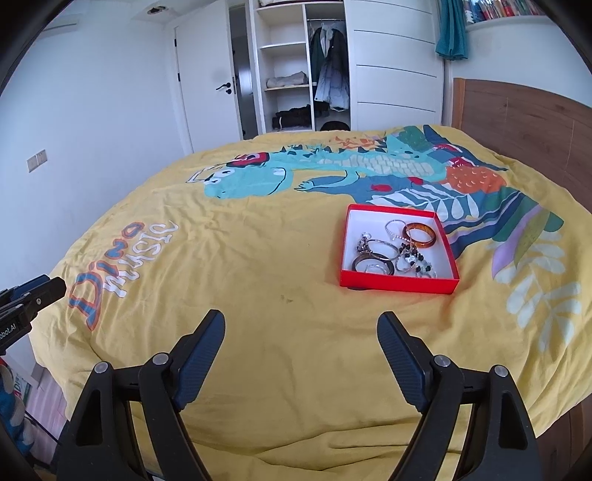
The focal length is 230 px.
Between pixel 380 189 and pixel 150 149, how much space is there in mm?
2181

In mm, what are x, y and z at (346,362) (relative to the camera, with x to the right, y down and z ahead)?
(56, 139, 261)

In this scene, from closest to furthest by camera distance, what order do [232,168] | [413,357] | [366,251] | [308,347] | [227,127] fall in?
[413,357]
[308,347]
[366,251]
[232,168]
[227,127]

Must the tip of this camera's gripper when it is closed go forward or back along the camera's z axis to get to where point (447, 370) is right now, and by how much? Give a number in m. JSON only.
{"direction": "back", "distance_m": 0.066}

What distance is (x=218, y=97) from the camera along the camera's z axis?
163.8 centimetres

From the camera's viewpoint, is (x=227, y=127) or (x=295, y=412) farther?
(x=227, y=127)

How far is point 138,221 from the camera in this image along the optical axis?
0.603 metres

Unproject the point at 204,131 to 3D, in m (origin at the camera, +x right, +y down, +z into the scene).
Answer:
(-1.005, -1.256, 1.972)

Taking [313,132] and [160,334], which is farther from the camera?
[313,132]

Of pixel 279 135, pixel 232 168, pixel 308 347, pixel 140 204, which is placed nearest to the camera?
pixel 308 347

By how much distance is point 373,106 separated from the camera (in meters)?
1.349

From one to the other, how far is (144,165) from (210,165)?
1.339 metres

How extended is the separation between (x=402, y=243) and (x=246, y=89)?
2.082 meters

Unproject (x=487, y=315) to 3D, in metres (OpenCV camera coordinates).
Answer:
(0.299, 0.101, 0.267)

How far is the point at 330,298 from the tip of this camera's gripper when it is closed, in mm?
223

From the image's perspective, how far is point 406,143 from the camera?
0.978 metres

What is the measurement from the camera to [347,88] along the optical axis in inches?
51.78

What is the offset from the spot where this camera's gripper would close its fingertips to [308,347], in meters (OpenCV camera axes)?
(0.008, 0.089, 0.154)

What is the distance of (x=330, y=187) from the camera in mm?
634

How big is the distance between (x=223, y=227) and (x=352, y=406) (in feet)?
1.520

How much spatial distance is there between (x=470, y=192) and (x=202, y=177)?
964mm

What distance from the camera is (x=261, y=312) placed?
33.5 centimetres

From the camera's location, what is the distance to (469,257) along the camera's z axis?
36.0cm

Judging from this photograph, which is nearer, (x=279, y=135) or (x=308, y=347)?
(x=308, y=347)

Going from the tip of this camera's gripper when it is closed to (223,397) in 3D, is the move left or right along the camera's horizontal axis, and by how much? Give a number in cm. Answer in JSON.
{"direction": "left", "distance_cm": 9.8}

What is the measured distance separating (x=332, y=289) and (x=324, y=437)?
0.734ft

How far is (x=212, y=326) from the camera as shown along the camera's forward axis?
9.3cm
